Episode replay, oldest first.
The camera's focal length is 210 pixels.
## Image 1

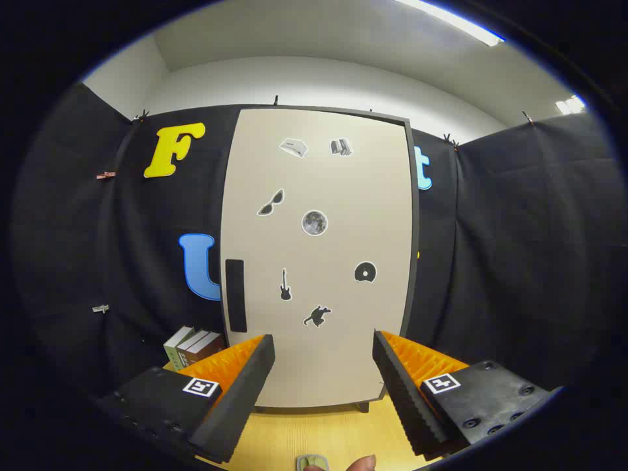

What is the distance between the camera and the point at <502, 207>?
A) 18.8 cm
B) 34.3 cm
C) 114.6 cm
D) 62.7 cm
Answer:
D)
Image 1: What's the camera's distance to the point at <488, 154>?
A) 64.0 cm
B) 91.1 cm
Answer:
A)
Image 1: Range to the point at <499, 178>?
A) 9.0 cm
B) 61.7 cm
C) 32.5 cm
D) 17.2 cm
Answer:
B)
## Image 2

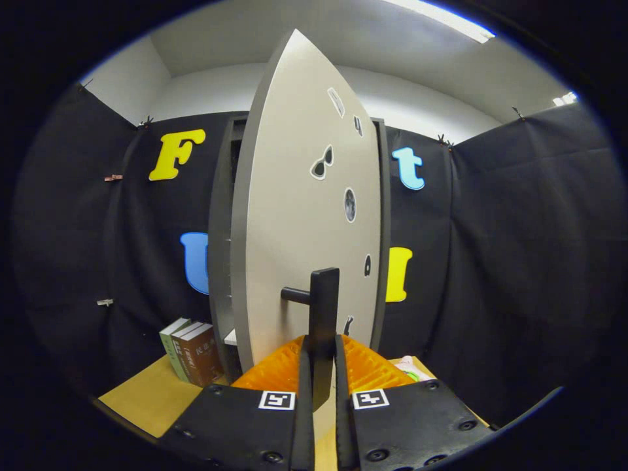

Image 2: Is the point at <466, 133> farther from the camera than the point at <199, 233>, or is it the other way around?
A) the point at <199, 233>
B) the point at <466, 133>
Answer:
B)
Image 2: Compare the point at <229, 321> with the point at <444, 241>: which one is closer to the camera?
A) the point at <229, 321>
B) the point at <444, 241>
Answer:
A)
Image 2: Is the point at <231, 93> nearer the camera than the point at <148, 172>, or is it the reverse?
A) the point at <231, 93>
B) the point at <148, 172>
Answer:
B)
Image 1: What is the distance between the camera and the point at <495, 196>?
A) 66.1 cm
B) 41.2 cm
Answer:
A)
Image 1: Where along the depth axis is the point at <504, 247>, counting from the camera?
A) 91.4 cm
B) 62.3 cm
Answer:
B)
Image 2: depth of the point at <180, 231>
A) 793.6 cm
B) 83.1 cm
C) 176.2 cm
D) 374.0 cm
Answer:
B)
